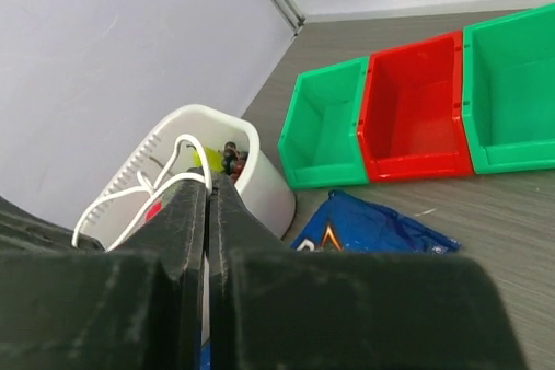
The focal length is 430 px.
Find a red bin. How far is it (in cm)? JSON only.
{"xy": [409, 124], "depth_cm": 58.5}
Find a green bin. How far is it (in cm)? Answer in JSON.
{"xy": [318, 146], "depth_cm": 66.9}
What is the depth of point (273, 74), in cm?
87.7
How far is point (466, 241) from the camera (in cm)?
45.1
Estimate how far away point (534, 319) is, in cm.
37.7
